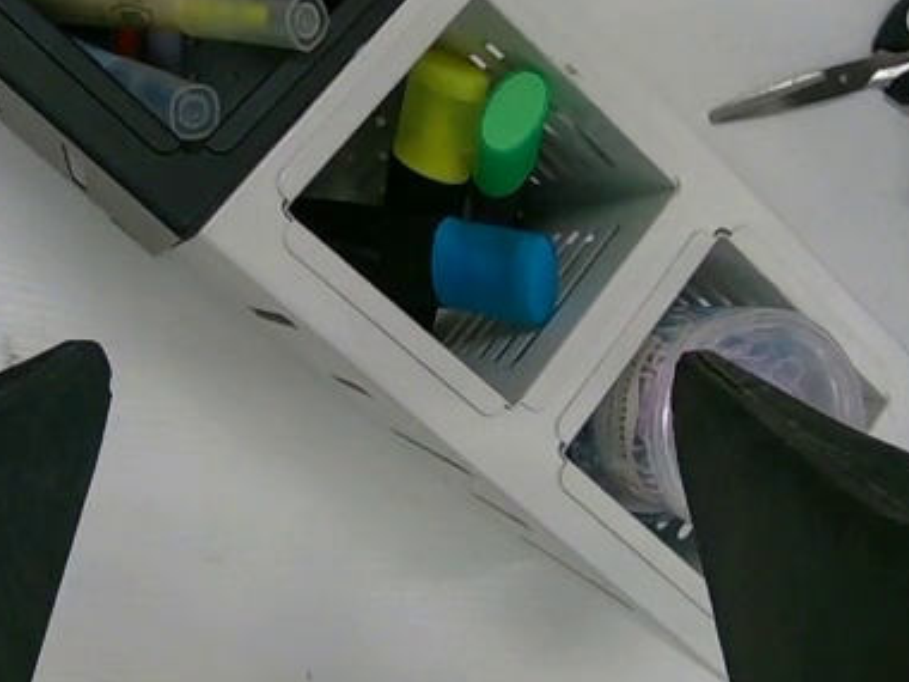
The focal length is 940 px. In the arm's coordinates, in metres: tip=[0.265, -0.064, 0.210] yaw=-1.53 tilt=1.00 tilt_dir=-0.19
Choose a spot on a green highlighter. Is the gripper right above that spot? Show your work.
Green highlighter: at (515, 113)
Spot straight below the gripper: (217, 346)
Offset right in the image ~ 0.056 m
Offset up in the image ~ 0.060 m
Image right, in the arm's axes = (cos(yaw), sin(yaw)) = (cos(-1.53), sin(-1.53)) = (0.041, -0.999)
Image up, in the arm's axes = (-sin(yaw), cos(yaw)) = (0.999, 0.041)
Move = offset right * image right + offset up * image up = 0.056 * (0.041, -0.999) + 0.060 * (0.999, 0.041) = (0.062, -0.053) m
New position = tip + move = (0.265, -0.064) + (0.062, -0.053) = (0.327, -0.117) m
Length of the move = sqrt(0.062**2 + (-0.053)**2) = 0.082 m
Lined up (within 0.02 m)? 0.082 >= 0.02, so no
